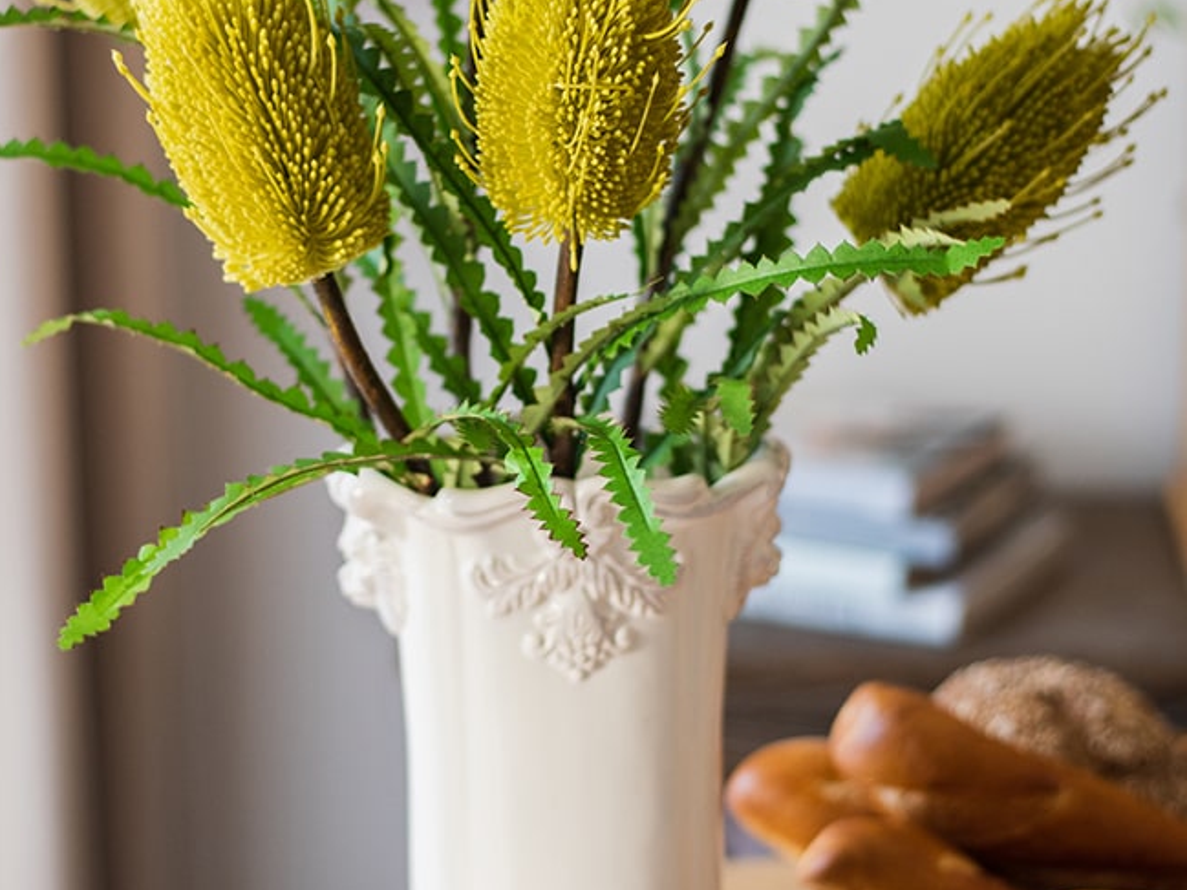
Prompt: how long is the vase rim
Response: 0.152 meters

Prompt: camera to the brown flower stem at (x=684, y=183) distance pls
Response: 0.919 meters

